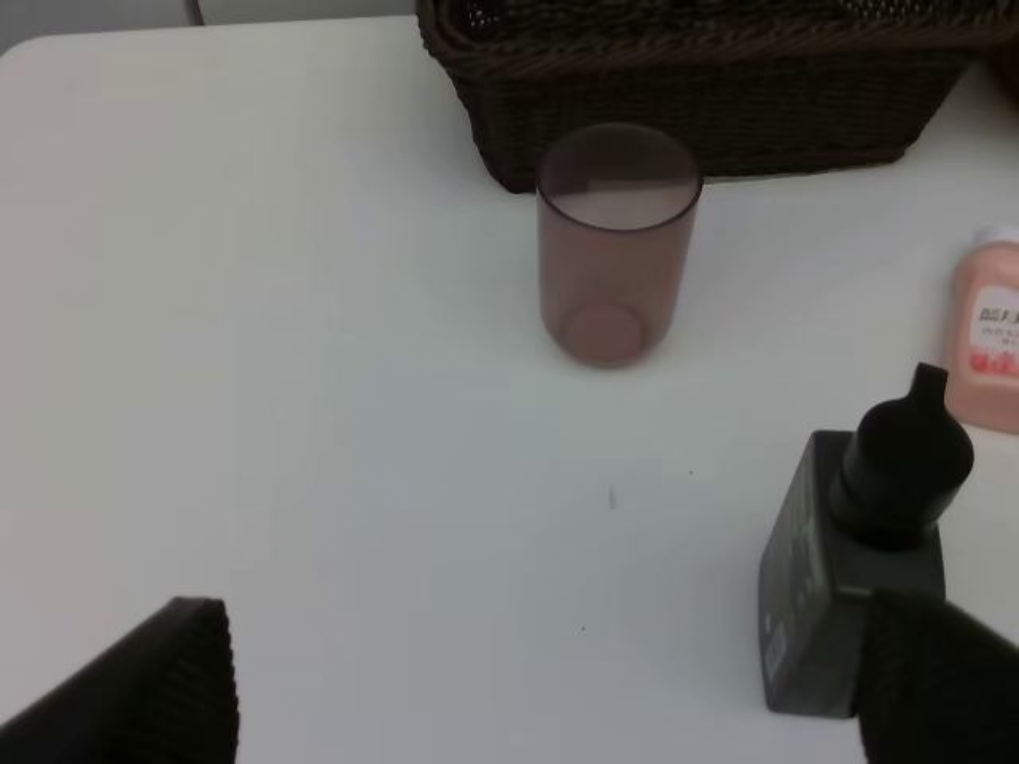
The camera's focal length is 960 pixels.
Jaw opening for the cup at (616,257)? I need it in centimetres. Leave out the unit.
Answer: 6.1
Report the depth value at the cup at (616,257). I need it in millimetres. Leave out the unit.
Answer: 375
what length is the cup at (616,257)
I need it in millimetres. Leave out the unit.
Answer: 106
